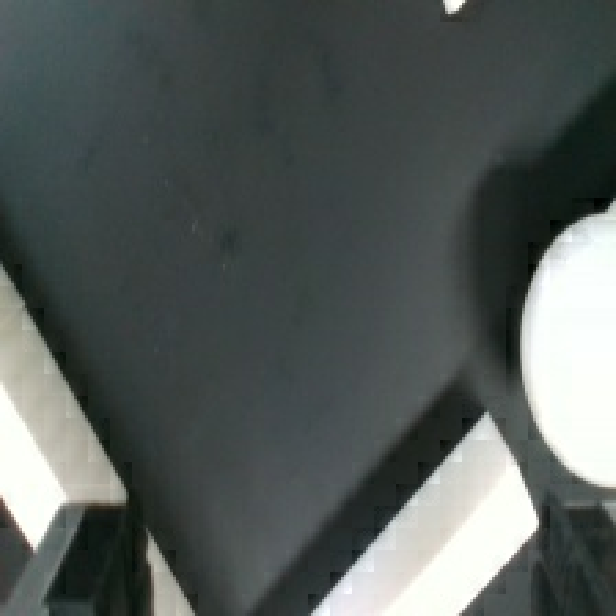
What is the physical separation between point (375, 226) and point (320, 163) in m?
0.029

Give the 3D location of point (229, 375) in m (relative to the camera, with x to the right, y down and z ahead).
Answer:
(-0.038, 0.019, 0.201)

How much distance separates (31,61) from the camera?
175mm

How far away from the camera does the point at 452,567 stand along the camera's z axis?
0.609 ft

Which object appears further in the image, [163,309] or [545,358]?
[163,309]

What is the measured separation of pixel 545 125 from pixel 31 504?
0.765 ft

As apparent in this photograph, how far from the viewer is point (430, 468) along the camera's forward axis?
0.213 metres

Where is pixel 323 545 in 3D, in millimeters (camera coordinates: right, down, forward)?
(5, 68, 218)

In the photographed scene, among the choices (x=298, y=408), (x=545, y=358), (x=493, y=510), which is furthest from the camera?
(x=298, y=408)

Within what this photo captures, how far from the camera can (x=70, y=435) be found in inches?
7.50

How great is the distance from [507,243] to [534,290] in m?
0.028

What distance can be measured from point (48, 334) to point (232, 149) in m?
0.095

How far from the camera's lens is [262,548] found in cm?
21.7

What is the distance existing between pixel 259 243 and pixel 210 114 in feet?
0.120

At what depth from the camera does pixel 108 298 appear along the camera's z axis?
192mm

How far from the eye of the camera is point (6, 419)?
6.71 inches

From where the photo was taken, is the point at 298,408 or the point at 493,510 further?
the point at 298,408

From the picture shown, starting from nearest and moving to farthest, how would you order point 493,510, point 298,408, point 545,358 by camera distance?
point 545,358, point 493,510, point 298,408

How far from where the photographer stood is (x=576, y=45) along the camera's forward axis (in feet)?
0.601

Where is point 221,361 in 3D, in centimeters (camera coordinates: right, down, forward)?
(-4.2, 1.5, 20.0)

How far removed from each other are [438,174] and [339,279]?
5.0cm

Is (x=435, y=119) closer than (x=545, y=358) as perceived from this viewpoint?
No

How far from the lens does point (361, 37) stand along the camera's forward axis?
0.588 feet
